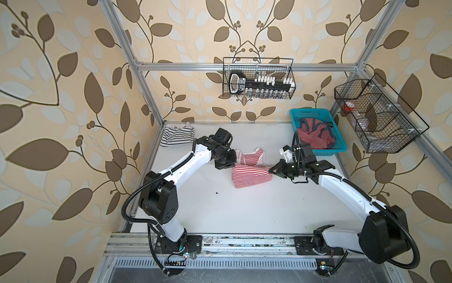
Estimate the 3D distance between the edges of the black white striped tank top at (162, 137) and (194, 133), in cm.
19.8
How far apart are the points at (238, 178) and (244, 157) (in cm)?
21.4
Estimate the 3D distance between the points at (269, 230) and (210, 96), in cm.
81.1
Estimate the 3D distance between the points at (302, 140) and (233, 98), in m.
0.502
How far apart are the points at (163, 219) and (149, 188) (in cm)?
9.0
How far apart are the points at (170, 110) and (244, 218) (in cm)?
83.8
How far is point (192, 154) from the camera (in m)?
0.547
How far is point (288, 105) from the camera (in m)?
1.150
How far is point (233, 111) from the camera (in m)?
1.195
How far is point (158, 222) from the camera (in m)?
0.484
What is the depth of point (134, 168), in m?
0.969
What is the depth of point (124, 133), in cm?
87.5
